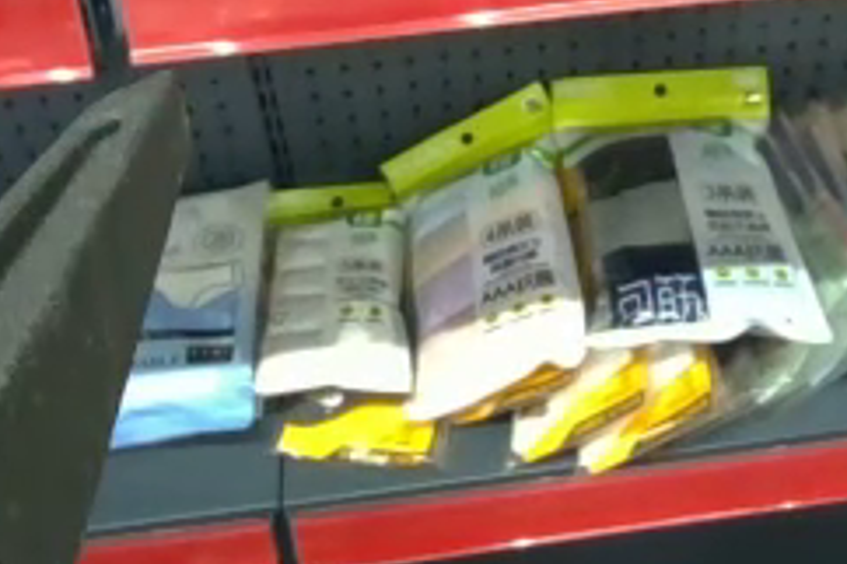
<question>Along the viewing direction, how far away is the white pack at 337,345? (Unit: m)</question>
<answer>approximately 0.739m</answer>
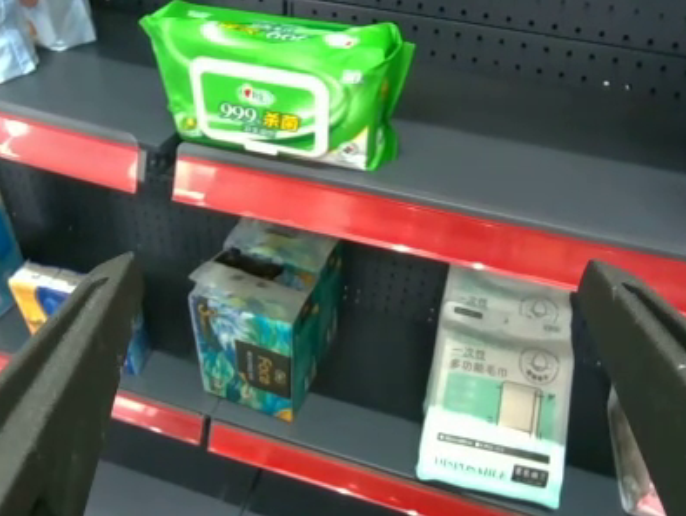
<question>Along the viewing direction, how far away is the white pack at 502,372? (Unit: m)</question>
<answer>approximately 0.711m</answer>
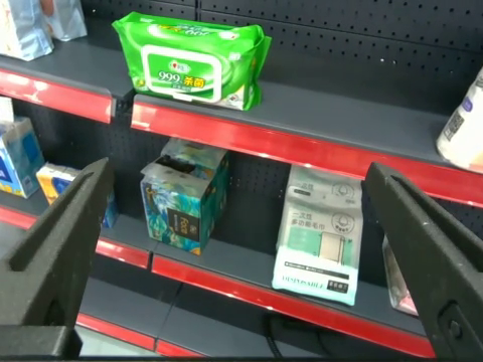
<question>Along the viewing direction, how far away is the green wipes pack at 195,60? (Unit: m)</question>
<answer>approximately 0.424m</answer>
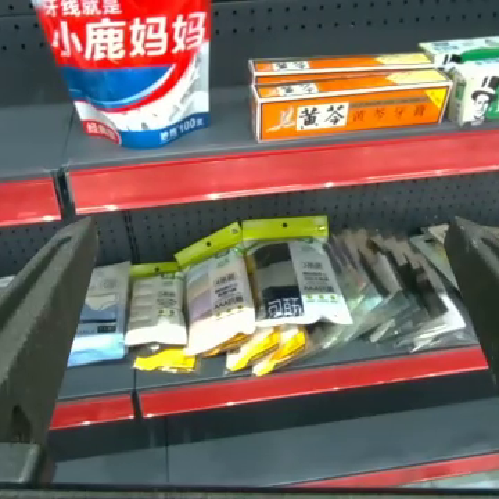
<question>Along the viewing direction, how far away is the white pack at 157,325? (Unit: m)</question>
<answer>approximately 0.741m</answer>
